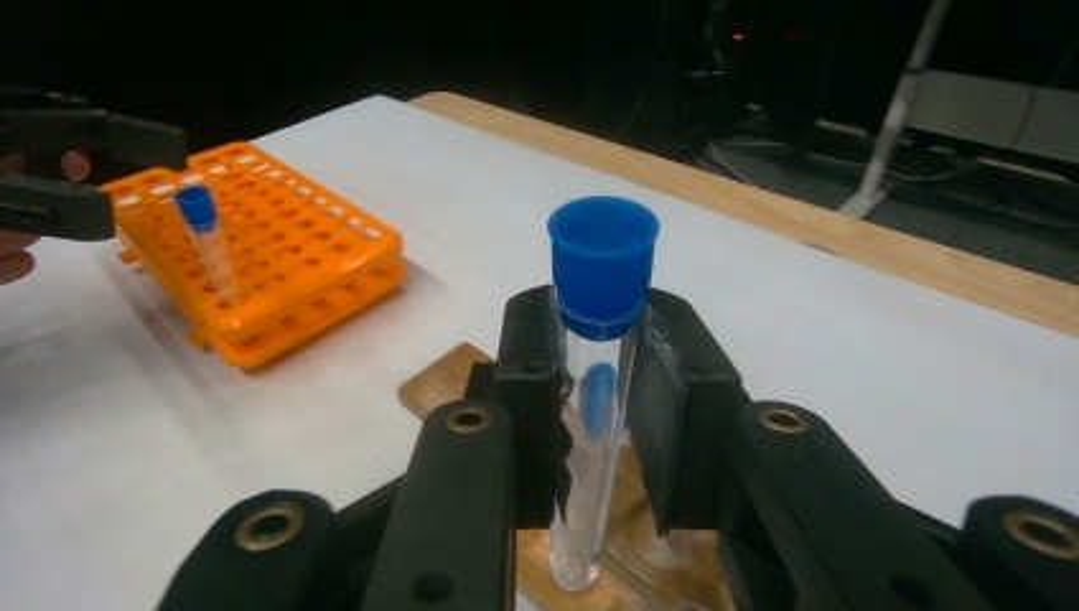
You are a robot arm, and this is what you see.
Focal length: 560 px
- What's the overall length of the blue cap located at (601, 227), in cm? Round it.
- approx. 2 cm
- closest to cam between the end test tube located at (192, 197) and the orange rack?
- the end test tube
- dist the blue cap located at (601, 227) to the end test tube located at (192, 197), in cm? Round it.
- approx. 26 cm
